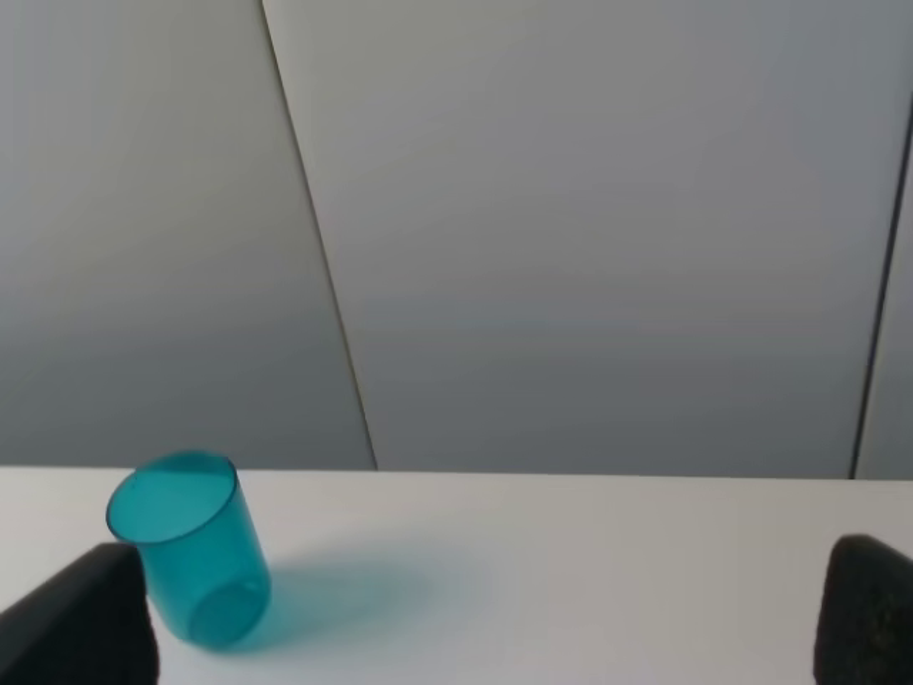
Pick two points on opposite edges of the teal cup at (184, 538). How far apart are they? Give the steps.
Physical size ≈ 11.3 cm
Edge pixels: (159, 460), (221, 647)
Apparent size = √((221 − 159)² + (647 − 460)²) = 197 px
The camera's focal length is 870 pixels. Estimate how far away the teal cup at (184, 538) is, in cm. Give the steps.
Depth = focal length × physical size ÷ apparent size = 870 × 11.3 ÷ 197 = 49.9 cm
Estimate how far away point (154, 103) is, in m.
0.625
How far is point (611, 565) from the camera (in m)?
0.525
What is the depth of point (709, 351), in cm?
67.9
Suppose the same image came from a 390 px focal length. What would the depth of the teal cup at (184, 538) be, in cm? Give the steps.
Depth = focal length × physical size ÷ apparent size = 390 × 11.3 ÷ 197 = 22.4 cm
